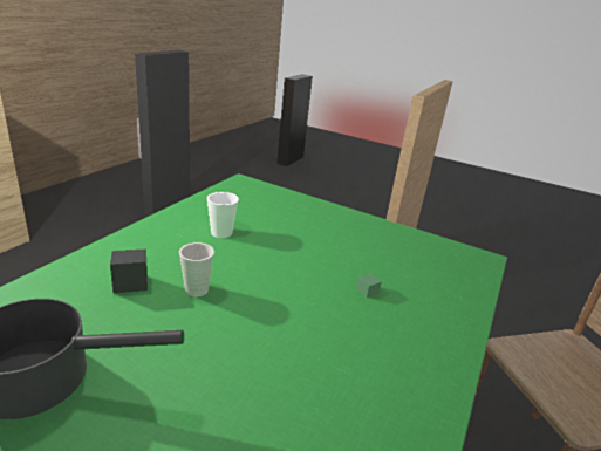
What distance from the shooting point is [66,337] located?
0.78 metres

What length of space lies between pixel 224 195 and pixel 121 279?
376 mm

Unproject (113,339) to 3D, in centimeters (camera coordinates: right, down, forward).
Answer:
(-28.7, 17.4, 67.2)

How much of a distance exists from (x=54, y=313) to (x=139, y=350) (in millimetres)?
161

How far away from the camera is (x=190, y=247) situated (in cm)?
95.0

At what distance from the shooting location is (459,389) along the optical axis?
2.635ft

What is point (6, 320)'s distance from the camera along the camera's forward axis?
0.73 m

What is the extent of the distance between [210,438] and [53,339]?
13.90 inches

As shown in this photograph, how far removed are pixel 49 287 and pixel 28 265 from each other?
1.86m

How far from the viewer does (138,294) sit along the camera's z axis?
93.4cm

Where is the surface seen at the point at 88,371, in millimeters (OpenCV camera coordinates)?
(-358, 247, 742)

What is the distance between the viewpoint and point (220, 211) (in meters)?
1.13

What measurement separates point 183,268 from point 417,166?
1738 mm

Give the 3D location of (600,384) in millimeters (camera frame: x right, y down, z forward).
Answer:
(983, 522, 1503)

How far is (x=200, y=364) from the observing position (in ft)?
2.57

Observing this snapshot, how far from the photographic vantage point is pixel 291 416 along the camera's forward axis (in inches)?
28.03

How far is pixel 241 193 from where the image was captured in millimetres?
1441
